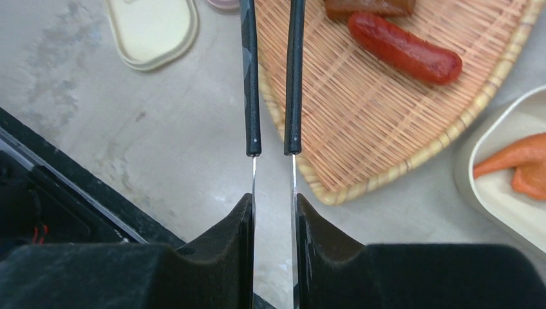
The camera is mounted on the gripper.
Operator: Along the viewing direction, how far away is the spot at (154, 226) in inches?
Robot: 12.2 inches
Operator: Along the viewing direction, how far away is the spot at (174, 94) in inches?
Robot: 12.0 inches
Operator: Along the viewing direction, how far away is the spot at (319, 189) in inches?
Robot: 8.6 inches
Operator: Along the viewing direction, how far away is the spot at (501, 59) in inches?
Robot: 7.8 inches
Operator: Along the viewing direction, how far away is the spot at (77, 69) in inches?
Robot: 13.6 inches
